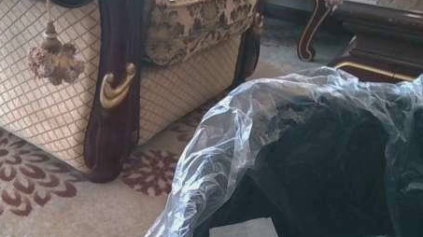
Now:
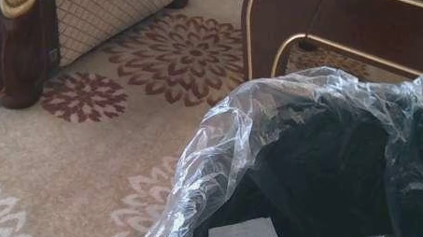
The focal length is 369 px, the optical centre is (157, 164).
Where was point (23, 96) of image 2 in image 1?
[109, 172]
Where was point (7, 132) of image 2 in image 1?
[94, 203]
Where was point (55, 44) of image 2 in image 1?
[136, 127]
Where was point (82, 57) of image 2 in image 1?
[155, 136]
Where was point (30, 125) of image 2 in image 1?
[113, 198]
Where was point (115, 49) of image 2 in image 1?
[183, 129]
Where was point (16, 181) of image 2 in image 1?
out of view
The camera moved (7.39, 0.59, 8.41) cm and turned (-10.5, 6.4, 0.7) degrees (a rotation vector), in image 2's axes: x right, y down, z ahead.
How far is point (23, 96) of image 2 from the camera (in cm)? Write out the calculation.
Match in image 1: (109, 172)
Lens distortion: small
Without the rotation = (109, 172) rotated by (10.5, -6.4, -0.7) degrees = (65, 104)
Shift in x = 65 - 23 = 42 px
Pixels from centre = 65 - 157 = -92 px
Depth = (focal length * move right - pixels from centre * move ahead) / shift = (369 * 7.39 - (-92) * 8.41) / 42 = (2726.91 - (-773.72)) / 42 = 3500.63 / 42 = 83.3 cm
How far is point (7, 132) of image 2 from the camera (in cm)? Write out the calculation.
Match in image 1: (94, 203)
Lens distortion: small
Without the rotation = (94, 203) rotated by (10.5, -6.4, -0.7) degrees = (51, 136)
Shift in x = 51 - 7 = 44 px
Pixels from centre = 51 - 157 = -106 px
Depth = (focal length * move right - pixels from centre * move ahead) / shift = (369 * 7.39 - (-106) * 8.41) / 44 = (2726.91 - (-891.46)) / 44 = 3618.37 / 44 = 82.2 cm
